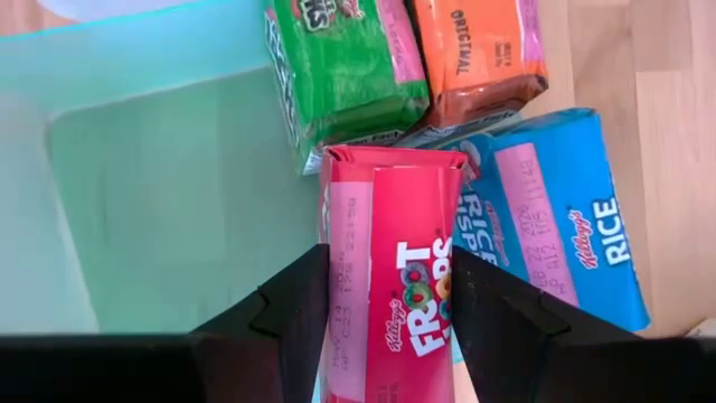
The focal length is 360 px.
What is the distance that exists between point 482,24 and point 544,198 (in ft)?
0.17

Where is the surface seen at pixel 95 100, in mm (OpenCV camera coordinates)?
(-149, -57, 207)

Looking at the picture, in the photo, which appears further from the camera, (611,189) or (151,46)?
(151,46)

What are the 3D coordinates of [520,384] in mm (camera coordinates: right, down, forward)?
(31, 34, 67)

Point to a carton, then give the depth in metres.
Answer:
[391,302], 0.090 metres

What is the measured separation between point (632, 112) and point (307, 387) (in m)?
0.29

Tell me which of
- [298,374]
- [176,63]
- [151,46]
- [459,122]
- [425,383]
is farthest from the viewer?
[176,63]

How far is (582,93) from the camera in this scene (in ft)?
0.81

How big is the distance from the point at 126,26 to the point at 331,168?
12.9 cm

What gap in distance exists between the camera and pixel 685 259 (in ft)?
0.83

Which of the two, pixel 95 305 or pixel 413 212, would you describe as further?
pixel 95 305

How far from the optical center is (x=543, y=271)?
104 mm

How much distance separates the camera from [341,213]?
93 mm

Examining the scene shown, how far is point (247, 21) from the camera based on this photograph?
0.18 m

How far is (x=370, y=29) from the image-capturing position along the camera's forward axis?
100 mm

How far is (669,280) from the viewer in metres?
0.25

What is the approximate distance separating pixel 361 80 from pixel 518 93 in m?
0.05

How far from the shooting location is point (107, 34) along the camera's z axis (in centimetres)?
15.6
